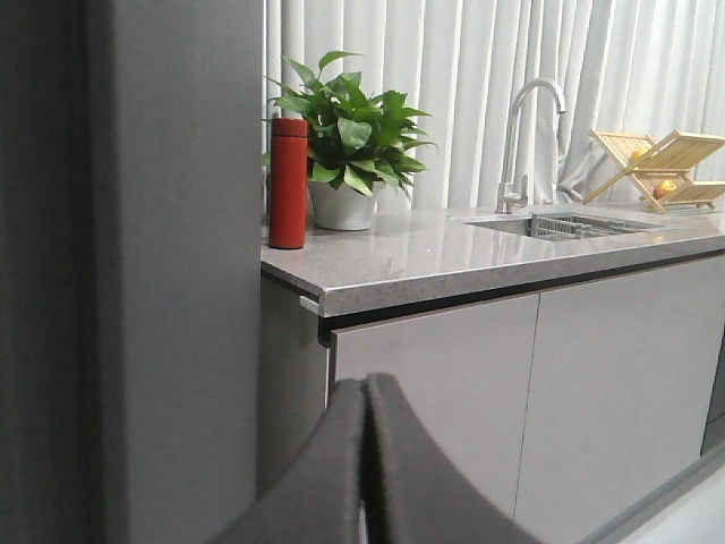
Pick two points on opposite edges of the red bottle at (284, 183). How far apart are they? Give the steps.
Actual size ~ 6.4 cm
Opposite edges: (271, 183), (306, 184)
Size in the image = sqrt((306 - 271)**2 + (184 - 183)**2) = 35 px
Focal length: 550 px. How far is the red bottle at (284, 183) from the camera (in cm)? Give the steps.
Distance = focal length * actual size / size in the image = 550 * 6.4 / 35 = 100.6 cm
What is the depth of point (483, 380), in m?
1.050
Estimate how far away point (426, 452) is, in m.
0.083
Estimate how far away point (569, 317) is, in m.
1.193
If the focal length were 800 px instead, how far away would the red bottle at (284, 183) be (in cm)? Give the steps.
Distance = focal length * actual size / size in the image = 800 * 6.4 / 35 = 146.3 cm
